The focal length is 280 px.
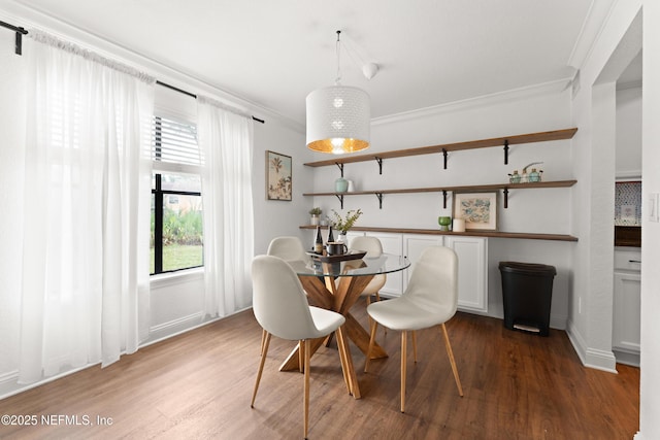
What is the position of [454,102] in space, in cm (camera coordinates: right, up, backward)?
(153, 145, -352)

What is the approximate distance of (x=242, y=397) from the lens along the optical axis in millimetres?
1888

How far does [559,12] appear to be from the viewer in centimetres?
195

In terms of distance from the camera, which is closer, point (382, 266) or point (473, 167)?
point (382, 266)

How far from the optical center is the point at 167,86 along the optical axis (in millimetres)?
2738

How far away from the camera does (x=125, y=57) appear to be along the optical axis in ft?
7.94

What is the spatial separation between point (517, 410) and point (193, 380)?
2172 mm

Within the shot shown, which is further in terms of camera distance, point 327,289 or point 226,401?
point 327,289

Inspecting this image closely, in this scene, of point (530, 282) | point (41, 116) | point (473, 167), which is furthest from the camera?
point (473, 167)

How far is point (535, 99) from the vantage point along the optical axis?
3172mm

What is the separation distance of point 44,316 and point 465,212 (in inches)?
159

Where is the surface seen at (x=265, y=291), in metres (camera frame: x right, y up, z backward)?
(-0.37, -0.41, -1.64)

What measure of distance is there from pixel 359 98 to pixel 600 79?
1875 mm

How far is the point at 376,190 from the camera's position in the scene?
4172 millimetres

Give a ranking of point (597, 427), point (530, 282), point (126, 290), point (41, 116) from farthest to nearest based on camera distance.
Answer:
point (530, 282), point (126, 290), point (41, 116), point (597, 427)

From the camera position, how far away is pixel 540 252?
123 inches

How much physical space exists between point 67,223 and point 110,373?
3.86ft

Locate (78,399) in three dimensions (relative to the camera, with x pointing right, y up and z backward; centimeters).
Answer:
(-165, -118, -188)

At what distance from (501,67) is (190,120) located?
3144 mm

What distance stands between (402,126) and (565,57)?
1840mm

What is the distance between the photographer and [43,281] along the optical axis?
6.45 ft

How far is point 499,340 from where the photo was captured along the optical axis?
2.72 metres
